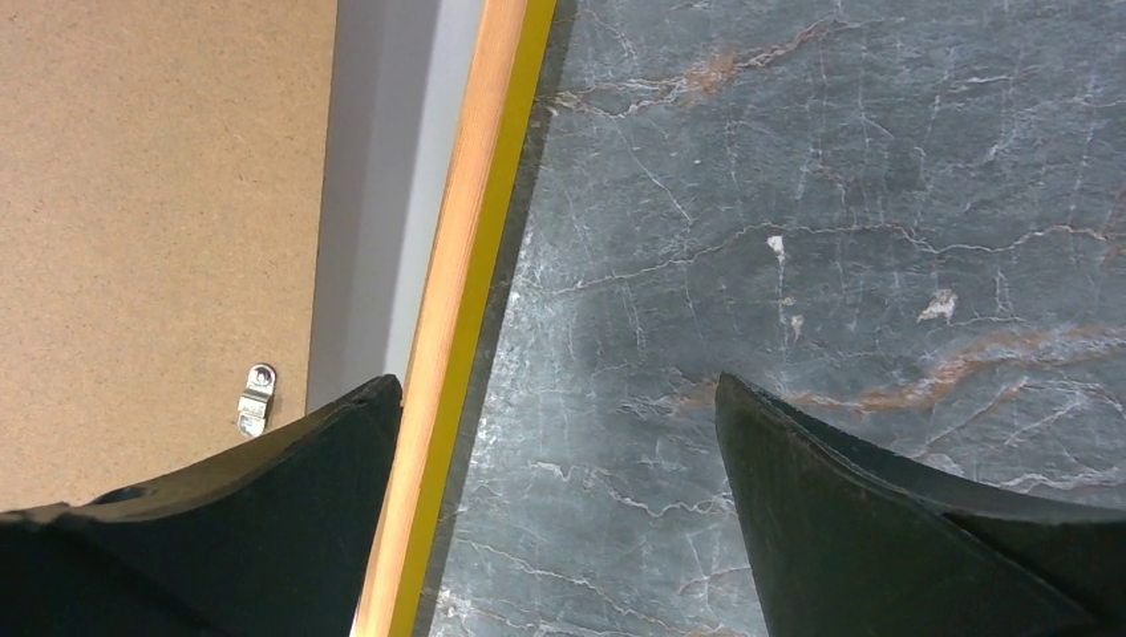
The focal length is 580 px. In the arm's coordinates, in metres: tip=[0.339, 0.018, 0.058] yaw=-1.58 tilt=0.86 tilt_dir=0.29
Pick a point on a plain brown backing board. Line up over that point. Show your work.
Plain brown backing board: pixel (166, 93)
Where the gripper would land: (603, 360)
Error right in the image ≈ -0.117 m
Error up in the image ≈ 0.082 m
Image right, in the arm's axes = (cos(yaw), sin(yaw)) = (cos(-1.58), sin(-1.58)) = (-0.009, -1.000)
Image up, in the arm's axes = (-sin(yaw), cos(yaw)) = (1.000, -0.009)
Move = error right * image right + error up * image up = -0.117 * (-0.009, -1.000) + 0.082 * (1.000, -0.009) = (0.083, 0.116) m
New position = tip + move = (0.339, 0.018) + (0.083, 0.116) = (0.422, 0.134) m
Length of the move = sqrt(0.083^2 + 0.116^2) = 0.143 m
Lined up before the move (within 0.02 m)? 0.143 >= 0.02, so no
